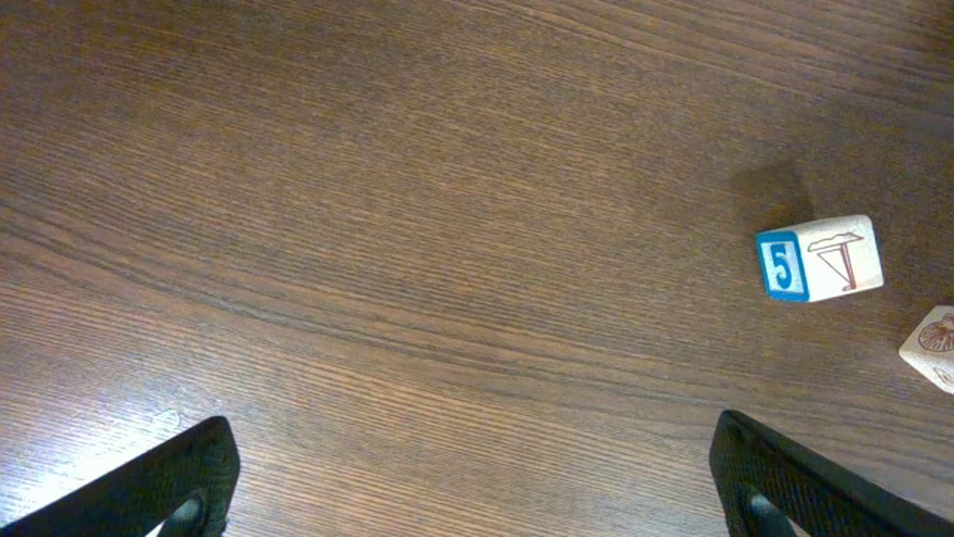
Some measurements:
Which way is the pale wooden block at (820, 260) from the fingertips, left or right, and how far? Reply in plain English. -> Compared with the fingertips, the pale wooden block at (820, 260) sits off to the side by 0.139 metres right.
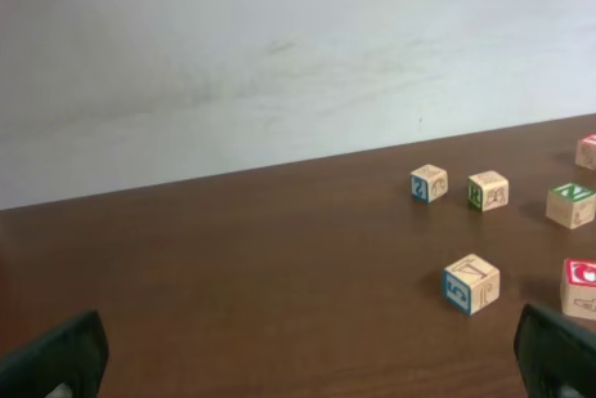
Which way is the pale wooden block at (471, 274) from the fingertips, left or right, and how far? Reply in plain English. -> Compared with the fingertips, the pale wooden block at (471, 274) sits off to the side by 0.122 metres right.
